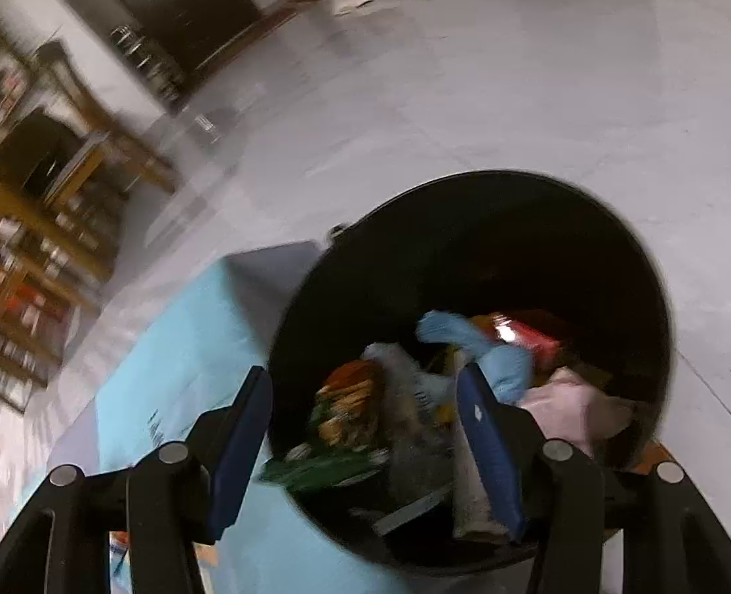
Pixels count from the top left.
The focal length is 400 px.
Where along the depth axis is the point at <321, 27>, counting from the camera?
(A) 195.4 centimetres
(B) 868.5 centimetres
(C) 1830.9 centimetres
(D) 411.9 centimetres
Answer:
A
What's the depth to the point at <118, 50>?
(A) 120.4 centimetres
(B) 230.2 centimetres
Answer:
B
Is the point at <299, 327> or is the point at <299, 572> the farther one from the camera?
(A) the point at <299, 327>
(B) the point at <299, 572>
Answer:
A
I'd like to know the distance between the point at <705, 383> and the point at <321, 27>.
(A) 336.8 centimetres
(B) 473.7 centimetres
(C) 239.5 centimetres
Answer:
C
